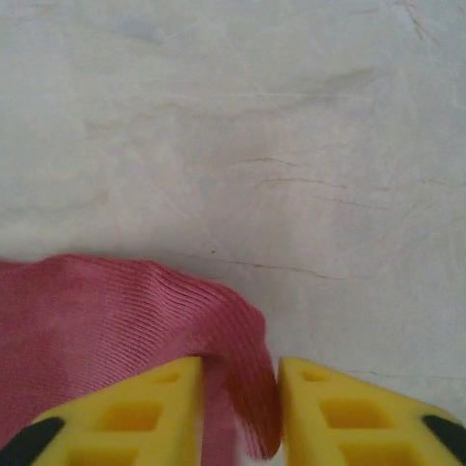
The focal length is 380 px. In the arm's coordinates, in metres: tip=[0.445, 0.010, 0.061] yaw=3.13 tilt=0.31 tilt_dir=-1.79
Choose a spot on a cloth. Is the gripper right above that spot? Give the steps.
Cloth: pixel (28, 337)
Going straight down, the gripper lands at: (240, 378)
Offset right in the picture ~ -0.070 m
Offset up in the picture ~ -0.006 m (measured parallel to the ground, though from here the point appears above the landing spot)
Picture right, in the arm's axes = (cos(yaw), sin(yaw)) = (cos(3.13), sin(3.13)) = (-1.000, 0.012)
Picture up, in the arm's axes = (-sin(yaw), cos(yaw)) = (-0.012, -1.000)
Move = offset right * picture right + offset up * picture up = -0.070 * (-1.000, 0.012) + (-0.006) * (-0.012, -1.000) = (0.070, 0.005) m
Target = tip + move = (0.445, 0.010) + (0.070, 0.005) = (0.515, 0.015) m
Length of the move = sqrt(0.070**2 + 0.005**2) = 0.070 m
Lined up (within 0.02 m)? 0.070 >= 0.02, so no
